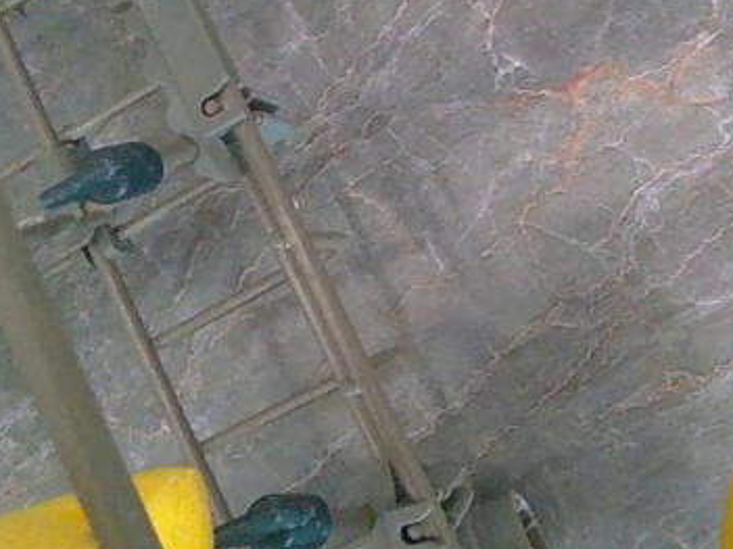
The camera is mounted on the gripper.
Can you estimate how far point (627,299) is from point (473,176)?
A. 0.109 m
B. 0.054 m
B
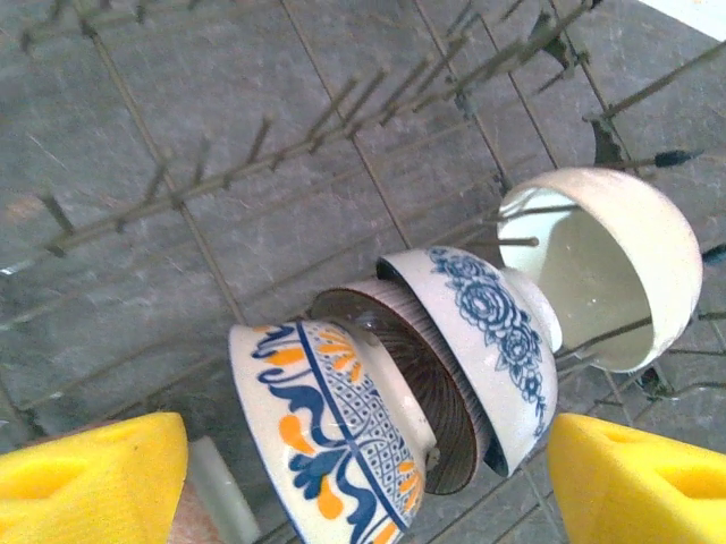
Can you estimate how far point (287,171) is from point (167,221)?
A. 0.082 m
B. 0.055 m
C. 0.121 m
A
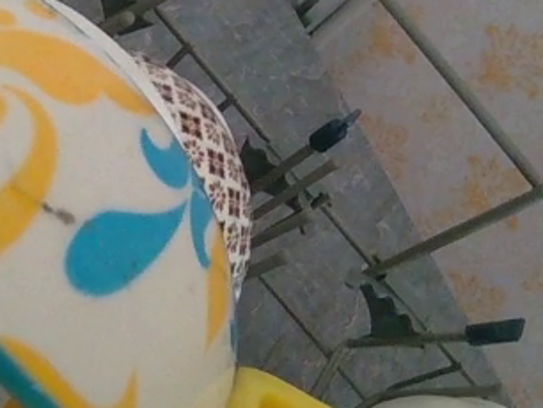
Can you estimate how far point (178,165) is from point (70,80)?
0.016 m
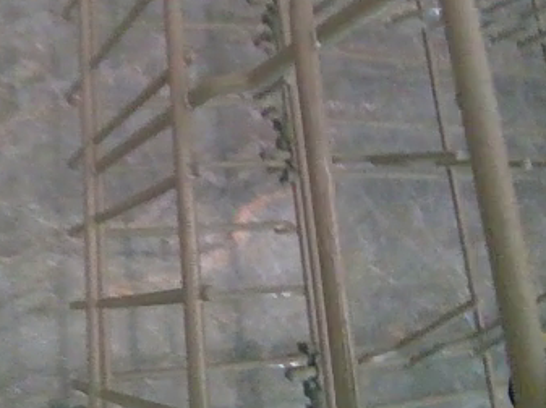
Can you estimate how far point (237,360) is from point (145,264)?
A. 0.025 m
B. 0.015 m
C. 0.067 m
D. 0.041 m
C
